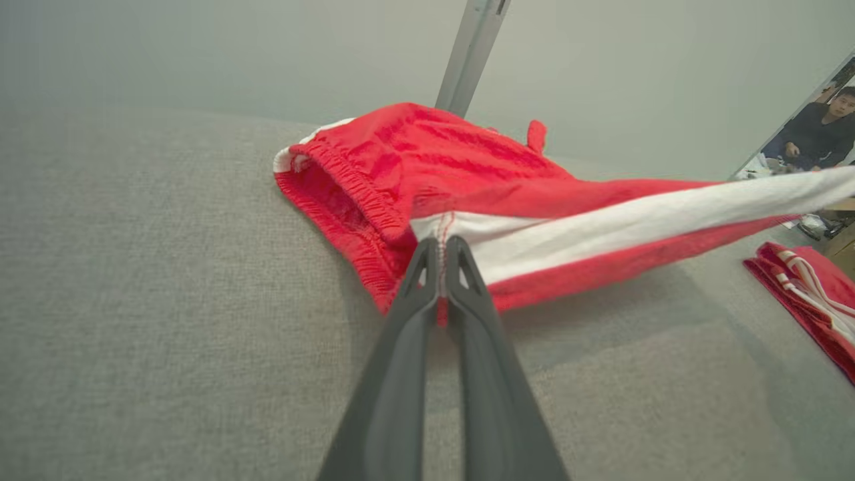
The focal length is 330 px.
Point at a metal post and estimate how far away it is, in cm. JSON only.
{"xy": [471, 53], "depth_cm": 59.3}
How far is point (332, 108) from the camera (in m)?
0.58
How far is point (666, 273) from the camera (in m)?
0.30
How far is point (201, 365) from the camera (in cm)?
13.7
